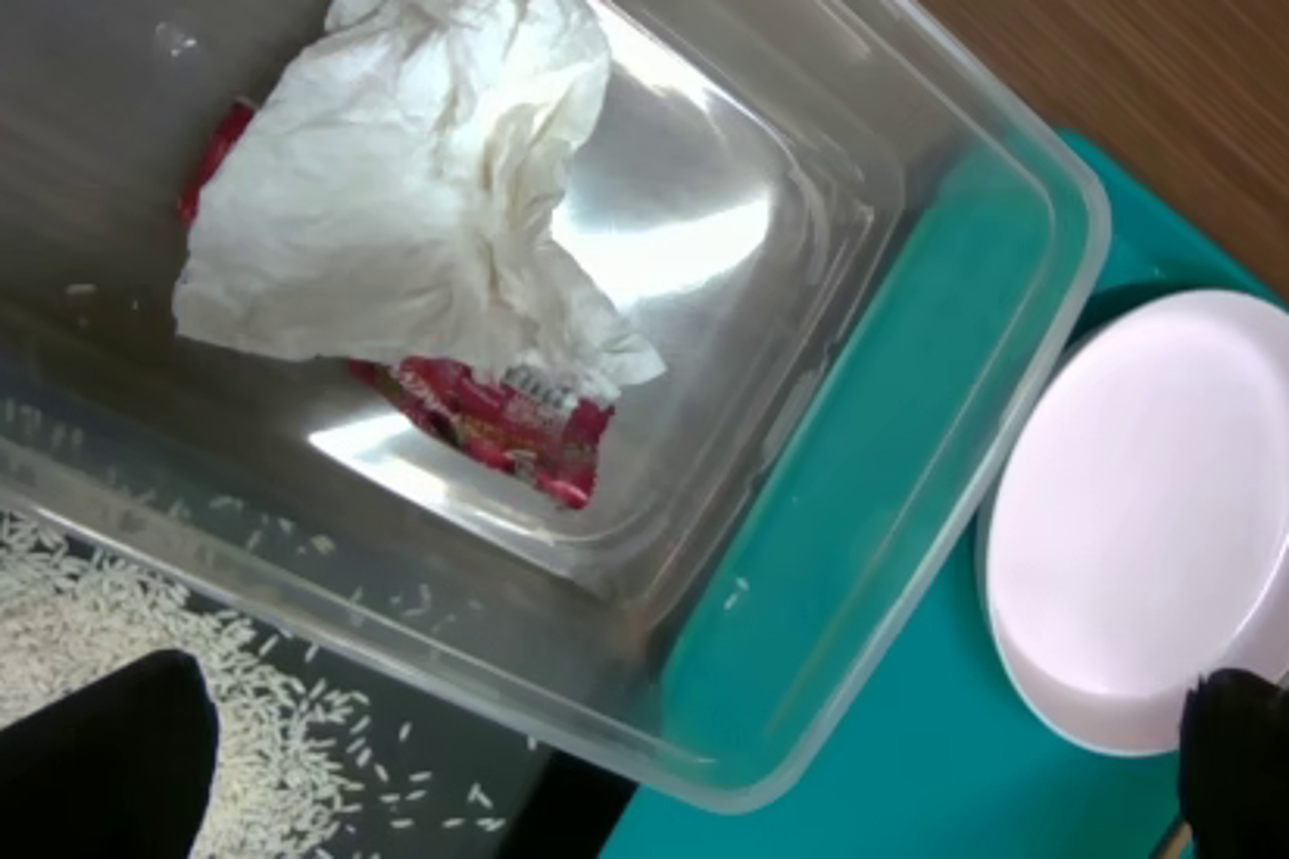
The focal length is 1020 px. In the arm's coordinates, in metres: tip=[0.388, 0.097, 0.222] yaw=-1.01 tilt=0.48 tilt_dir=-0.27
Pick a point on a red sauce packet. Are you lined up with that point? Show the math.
Red sauce packet: pixel (516, 423)
Where the gripper would land: (452, 386)
Error right in the picture ≈ 0.017 m
Error up in the picture ≈ -0.012 m
Picture right, in the arm's axes = (cos(yaw), sin(yaw)) = (cos(-1.01), sin(-1.01)) = (0.532, -0.847)
Picture up, in the arm's axes = (-sin(yaw), cos(yaw)) = (0.847, 0.532)
Move = error right × picture right + error up × picture up = 0.017 × (0.532, -0.847) + (-0.012) × (0.847, 0.532) = (-0.001, -0.021) m
Target = tip + move = (0.388, 0.097) + (-0.001, -0.021) = (0.387, 0.076) m
Distance to move = √((-0.001)² + (-0.021)²) = 0.021 m
Lined up (within 0.02 m)? 0.021 ≥ 0.02, so no
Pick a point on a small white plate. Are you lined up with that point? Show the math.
Small white plate: pixel (1168, 520)
Where the gripper would land: (452, 386)
Error right in the picture ≈ 0.291 m
Error up in the picture ≈ -0.080 m
Picture right, in the arm's axes = (cos(yaw), sin(yaw)) = (cos(-1.01), sin(-1.01)) = (0.532, -0.847)
Picture up, in the arm's axes = (-sin(yaw), cos(yaw)) = (0.847, 0.532)
Move = error right × picture right + error up × picture up = 0.291 × (0.532, -0.847) + (-0.080) × (0.847, 0.532) = (0.087, -0.289) m
Target = tip + move = (0.388, 0.097) + (0.087, -0.289) = (0.475, -0.192) m
Distance to move = √(0.087² + (-0.289)²) = 0.302 m
Lined up (within 0.02 m)? 0.302 ≥ 0.02, so no
